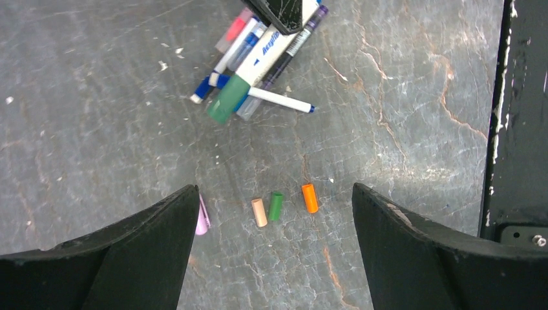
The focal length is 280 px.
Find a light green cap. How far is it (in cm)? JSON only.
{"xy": [236, 87], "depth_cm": 16.7}
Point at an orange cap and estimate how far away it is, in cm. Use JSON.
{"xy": [309, 193], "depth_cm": 30.7}
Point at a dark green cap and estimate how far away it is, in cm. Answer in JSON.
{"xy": [276, 200], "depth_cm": 31.0}
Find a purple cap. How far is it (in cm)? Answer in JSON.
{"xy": [204, 224], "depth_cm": 31.7}
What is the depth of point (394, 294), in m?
0.096
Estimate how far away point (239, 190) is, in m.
0.324
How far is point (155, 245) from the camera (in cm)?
9.6
